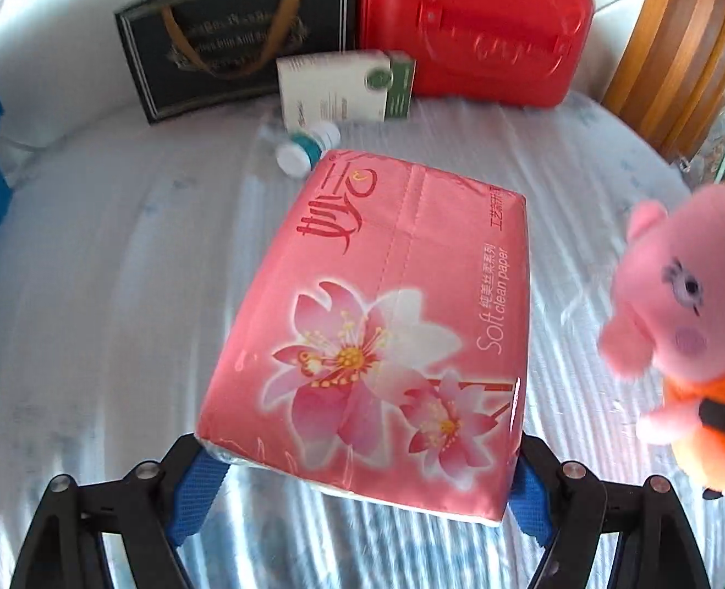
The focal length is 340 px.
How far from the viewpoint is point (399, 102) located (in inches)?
13.06

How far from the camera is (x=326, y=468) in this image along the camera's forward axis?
0.235 feet

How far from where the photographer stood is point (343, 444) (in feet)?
0.244

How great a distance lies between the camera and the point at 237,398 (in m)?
0.080

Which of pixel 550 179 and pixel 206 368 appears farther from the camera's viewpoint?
pixel 550 179

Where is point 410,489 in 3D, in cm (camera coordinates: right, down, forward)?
(1.2, 4.6, 7.0)

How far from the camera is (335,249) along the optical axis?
102 millimetres

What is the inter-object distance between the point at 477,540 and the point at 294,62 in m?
0.424

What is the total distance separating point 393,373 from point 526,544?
0.182 metres

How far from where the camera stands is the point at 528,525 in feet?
0.218

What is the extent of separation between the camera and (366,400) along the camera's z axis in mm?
80

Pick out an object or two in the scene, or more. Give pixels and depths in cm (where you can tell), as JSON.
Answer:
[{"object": "white-and-green box", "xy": [342, 86], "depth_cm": 29.5}, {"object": "pink tissue pack", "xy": [374, 323], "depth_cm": 9.0}, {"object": "white tablecloth", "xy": [111, 296], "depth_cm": 22.1}, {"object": "small bottle", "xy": [306, 149], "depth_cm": 27.0}, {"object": "dark gift bag", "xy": [231, 37], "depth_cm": 28.1}, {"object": "red case", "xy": [474, 26]}]

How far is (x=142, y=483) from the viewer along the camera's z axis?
0.060 metres

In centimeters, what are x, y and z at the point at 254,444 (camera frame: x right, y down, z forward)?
(-2.6, 3.7, 7.4)

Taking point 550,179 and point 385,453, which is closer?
point 385,453

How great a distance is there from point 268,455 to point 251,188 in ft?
0.854

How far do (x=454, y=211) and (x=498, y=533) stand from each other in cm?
18.8

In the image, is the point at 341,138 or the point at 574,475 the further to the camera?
the point at 341,138
